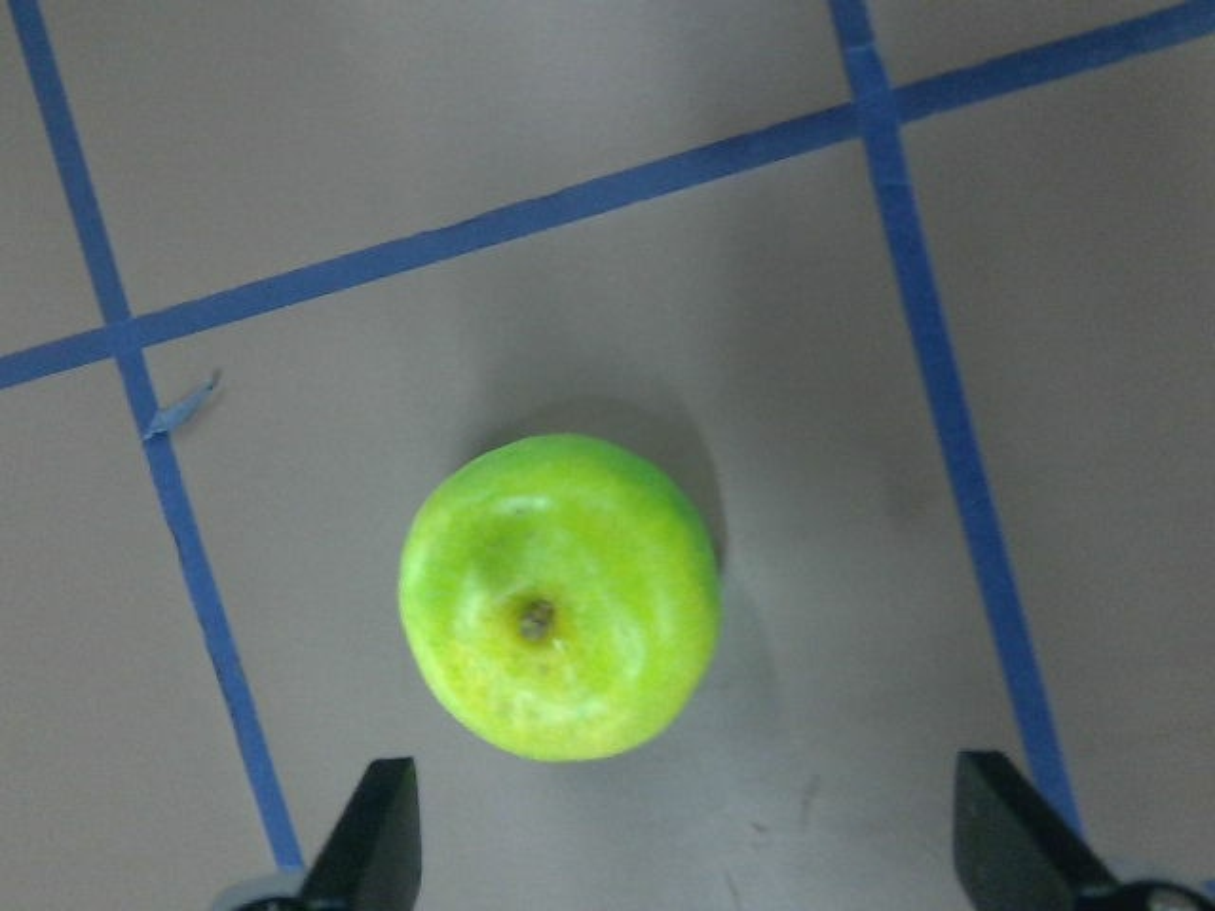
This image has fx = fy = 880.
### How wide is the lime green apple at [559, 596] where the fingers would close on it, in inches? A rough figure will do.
3in.

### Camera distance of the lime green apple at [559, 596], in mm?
214mm.

